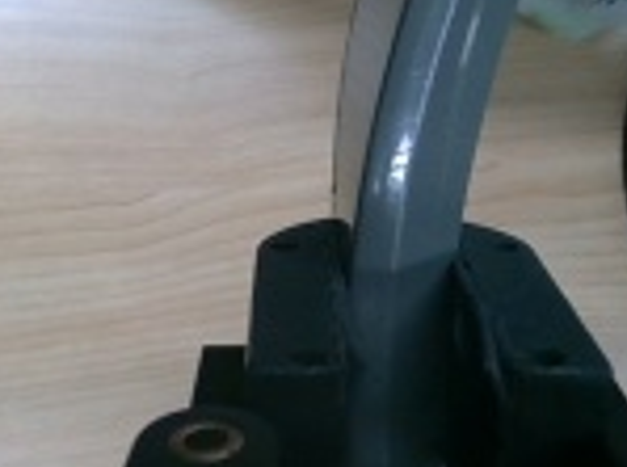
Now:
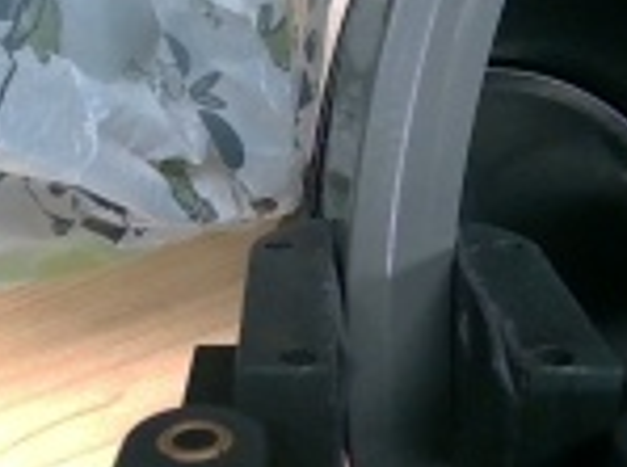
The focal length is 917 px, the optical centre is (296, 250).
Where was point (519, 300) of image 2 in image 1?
on the gripper
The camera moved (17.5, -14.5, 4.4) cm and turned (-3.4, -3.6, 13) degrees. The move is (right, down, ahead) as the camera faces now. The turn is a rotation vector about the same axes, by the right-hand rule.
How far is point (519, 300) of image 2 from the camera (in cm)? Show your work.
In image 1: it moves with the camera, so can't triangulate
Estimated depth: about 8.7 cm
